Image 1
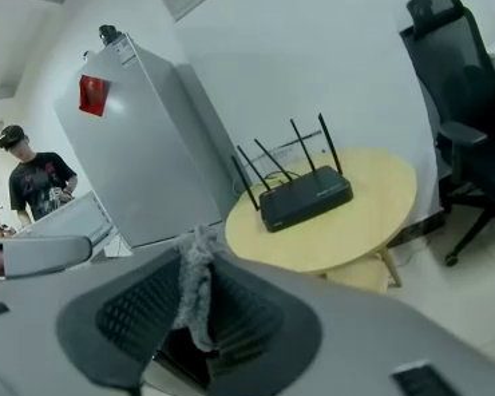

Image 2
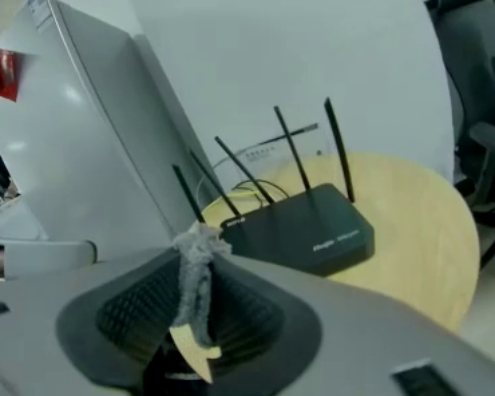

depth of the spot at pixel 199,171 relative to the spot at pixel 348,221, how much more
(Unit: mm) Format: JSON {"value_mm": 731}
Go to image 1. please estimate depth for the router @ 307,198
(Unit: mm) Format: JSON {"value_mm": 580}
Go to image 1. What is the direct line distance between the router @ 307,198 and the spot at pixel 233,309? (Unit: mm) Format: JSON {"value_mm": 515}
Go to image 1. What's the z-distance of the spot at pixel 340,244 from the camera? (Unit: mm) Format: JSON {"value_mm": 452}
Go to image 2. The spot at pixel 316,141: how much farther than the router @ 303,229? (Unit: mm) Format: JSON {"value_mm": 290}
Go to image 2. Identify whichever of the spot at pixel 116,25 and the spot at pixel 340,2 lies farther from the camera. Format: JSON {"value": "spot at pixel 116,25"}
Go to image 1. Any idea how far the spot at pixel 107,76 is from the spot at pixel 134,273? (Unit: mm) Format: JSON {"value_mm": 838}
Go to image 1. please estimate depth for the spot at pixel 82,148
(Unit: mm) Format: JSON {"value_mm": 689}
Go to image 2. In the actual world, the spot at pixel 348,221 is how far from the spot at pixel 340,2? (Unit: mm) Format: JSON {"value_mm": 619}
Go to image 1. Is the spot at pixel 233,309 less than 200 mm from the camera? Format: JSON {"value": true}
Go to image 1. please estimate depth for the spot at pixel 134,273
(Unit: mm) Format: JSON {"value_mm": 75}
